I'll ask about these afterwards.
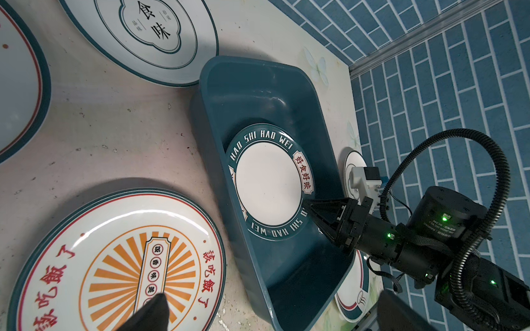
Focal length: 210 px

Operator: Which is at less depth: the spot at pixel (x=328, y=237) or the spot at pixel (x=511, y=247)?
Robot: the spot at pixel (x=328, y=237)
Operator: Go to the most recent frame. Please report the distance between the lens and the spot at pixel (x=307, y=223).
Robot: approx. 425 mm
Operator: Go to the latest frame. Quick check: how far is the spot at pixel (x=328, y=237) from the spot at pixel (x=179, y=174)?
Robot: approx. 231 mm
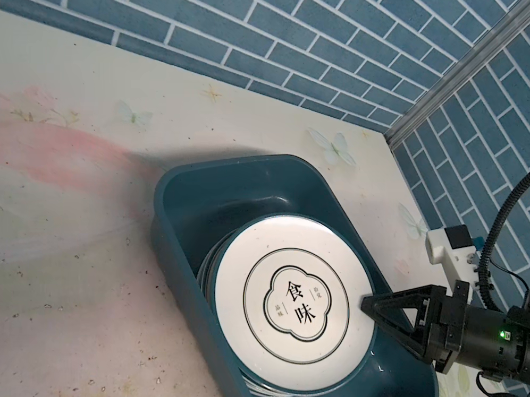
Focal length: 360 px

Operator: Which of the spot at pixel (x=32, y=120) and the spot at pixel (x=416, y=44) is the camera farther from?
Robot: the spot at pixel (x=416, y=44)
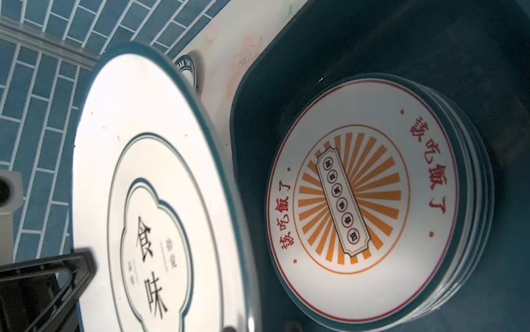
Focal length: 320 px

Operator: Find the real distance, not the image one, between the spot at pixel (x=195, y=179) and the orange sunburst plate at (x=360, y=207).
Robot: approx. 153 mm
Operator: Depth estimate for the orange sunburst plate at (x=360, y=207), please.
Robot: approx. 235 mm
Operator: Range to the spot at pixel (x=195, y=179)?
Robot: approx. 118 mm
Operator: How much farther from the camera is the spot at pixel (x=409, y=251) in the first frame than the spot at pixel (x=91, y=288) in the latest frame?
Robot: 76 mm
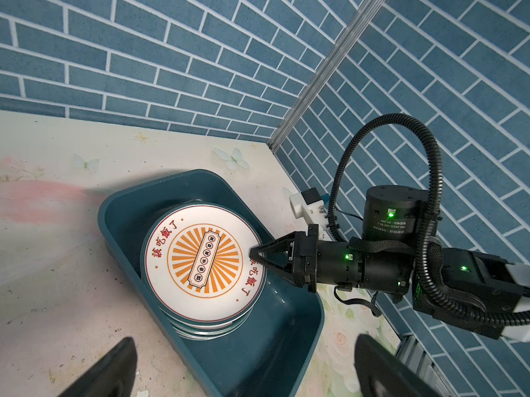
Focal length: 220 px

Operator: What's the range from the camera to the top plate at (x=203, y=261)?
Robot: approx. 317 mm
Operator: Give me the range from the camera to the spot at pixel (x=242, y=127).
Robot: approx. 762 mm
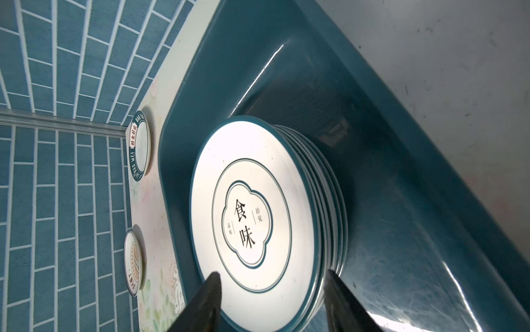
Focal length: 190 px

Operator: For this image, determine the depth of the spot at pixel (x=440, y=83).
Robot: approx. 124 mm
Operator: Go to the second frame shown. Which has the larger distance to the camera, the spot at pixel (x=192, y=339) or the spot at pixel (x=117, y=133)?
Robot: the spot at pixel (x=117, y=133)
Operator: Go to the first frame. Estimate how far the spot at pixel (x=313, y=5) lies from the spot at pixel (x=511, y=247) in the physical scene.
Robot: approx. 735 mm
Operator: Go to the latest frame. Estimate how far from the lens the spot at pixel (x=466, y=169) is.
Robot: approx. 116 mm
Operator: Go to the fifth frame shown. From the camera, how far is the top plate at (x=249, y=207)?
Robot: approx. 180 mm
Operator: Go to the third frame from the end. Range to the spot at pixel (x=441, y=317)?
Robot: approx. 226 mm
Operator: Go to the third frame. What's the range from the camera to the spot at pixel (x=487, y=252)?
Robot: approx. 213 mm
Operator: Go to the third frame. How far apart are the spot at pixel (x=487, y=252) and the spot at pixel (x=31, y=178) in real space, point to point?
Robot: approx. 814 mm
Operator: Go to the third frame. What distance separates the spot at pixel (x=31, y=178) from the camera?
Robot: approx. 685 mm
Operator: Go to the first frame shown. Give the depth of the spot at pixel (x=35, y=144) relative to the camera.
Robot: approx. 197 mm
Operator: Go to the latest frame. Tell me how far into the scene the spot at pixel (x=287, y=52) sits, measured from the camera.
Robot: approx. 194 mm
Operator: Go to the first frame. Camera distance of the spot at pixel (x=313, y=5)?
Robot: approx. 541 mm
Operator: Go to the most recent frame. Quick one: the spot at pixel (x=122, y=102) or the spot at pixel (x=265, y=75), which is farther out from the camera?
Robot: the spot at pixel (x=122, y=102)
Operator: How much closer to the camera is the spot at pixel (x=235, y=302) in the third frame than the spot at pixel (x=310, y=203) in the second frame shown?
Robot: 425 mm
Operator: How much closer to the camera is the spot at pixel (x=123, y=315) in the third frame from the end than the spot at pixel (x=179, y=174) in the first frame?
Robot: 103 mm
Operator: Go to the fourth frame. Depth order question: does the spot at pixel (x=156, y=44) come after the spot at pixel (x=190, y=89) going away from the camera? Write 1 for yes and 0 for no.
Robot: 0
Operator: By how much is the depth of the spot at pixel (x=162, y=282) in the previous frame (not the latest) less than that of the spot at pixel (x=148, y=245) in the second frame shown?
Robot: 128 mm
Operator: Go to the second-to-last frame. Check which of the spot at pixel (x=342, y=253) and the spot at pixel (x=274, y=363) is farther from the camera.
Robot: the spot at pixel (x=274, y=363)
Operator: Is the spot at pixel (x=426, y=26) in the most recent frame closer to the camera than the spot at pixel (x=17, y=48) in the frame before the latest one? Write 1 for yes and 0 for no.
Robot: 1
